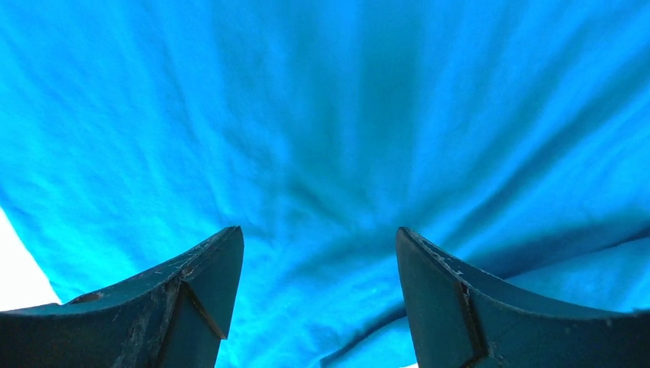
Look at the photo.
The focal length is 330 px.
**For this image, determine the depth of the spot at (303, 236). Measure in inches.**
The camera is 6.7 inches from the spot at (303, 236).

**Camera-to-spot at (348, 343) range (inches)?**
That's 7.9 inches.

**distance from the spot at (348, 343) to the spot at (254, 142) (inches)?**
Roughly 5.3 inches in a straight line.

